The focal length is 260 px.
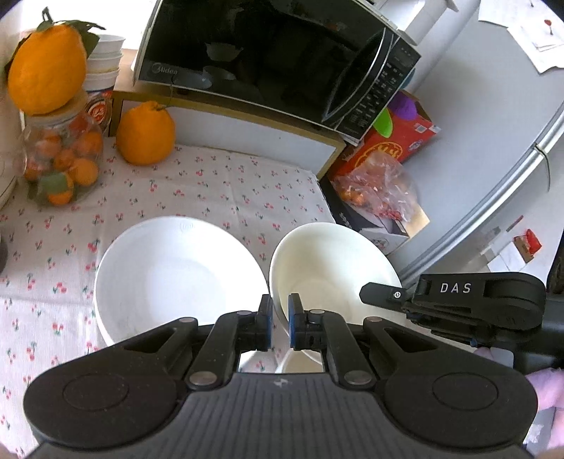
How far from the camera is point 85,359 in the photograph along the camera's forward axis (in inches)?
2.15

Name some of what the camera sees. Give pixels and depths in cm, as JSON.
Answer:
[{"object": "plate", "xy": [176, 279], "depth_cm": 25.8}]

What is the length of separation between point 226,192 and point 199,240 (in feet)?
0.477

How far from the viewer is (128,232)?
0.760ft

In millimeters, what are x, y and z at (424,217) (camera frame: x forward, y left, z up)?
(769, -473, 73)

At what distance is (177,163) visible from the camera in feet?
1.294

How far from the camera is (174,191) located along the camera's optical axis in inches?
14.07

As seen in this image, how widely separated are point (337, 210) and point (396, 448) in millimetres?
734

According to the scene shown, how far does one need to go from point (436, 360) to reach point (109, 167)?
416 mm

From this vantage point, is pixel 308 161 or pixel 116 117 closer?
pixel 116 117

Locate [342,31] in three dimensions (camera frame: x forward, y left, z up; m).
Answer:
(0.313, -0.099, 0.333)

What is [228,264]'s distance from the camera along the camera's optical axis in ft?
0.936

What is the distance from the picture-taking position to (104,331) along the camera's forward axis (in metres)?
0.172

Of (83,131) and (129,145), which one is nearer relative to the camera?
(83,131)

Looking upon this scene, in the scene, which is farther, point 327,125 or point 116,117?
point 327,125

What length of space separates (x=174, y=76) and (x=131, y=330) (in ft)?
1.095

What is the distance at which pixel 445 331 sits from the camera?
17.6 cm

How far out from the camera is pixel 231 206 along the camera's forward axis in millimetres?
390
